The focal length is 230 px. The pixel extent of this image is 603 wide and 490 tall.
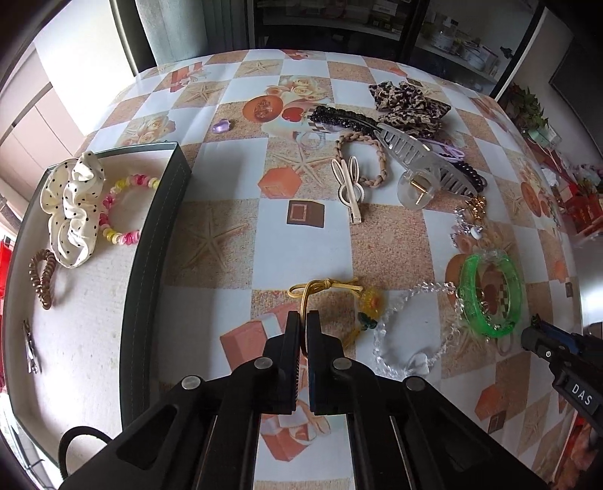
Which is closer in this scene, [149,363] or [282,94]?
[149,363]

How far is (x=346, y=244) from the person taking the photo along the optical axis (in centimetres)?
15.5

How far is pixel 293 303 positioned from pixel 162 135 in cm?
21.5

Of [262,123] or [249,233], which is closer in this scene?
[249,233]

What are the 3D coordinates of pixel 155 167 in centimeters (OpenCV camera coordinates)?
(-12.3, -7.4, 15.4)

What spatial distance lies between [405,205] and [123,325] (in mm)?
206

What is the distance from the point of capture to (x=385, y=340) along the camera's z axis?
13.5 centimetres

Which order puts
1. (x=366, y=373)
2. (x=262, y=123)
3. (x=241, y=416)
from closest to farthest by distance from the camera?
(x=241, y=416), (x=366, y=373), (x=262, y=123)

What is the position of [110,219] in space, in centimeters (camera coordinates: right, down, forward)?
(-16.3, -3.2, 14.3)

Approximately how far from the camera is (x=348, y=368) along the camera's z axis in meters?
0.076

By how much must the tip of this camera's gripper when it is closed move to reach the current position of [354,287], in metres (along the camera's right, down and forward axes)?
(0.031, -0.017, 0.010)

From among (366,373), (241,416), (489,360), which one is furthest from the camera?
(489,360)

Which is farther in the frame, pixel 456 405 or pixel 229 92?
pixel 229 92

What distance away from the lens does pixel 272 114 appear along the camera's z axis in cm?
19.7

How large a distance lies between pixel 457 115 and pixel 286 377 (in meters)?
0.369

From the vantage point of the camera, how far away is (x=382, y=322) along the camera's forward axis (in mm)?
139

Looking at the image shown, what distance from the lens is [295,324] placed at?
0.354 ft

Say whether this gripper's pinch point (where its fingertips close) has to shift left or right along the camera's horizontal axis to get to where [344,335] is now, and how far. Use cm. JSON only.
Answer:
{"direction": "right", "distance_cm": 2.5}

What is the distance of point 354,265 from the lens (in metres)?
0.151

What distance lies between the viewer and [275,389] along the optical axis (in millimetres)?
70

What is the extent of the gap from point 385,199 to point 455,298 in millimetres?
94

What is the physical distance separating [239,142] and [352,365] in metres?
0.190

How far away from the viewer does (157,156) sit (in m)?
0.144

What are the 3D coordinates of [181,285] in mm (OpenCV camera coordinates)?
(-82, 19, 139)

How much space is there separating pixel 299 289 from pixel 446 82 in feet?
1.481

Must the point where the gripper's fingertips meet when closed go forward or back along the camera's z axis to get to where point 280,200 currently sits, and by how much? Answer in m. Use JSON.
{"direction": "forward", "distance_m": 0.033}

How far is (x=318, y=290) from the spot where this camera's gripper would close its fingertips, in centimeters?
1.9
